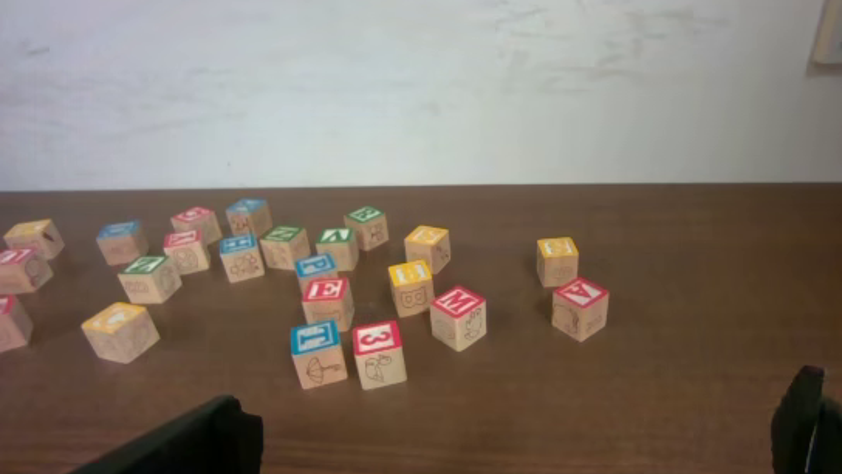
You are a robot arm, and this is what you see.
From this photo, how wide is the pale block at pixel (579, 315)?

1.5 inches

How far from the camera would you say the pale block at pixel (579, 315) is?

14.2 inches

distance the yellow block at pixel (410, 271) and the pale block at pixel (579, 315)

5.4 inches

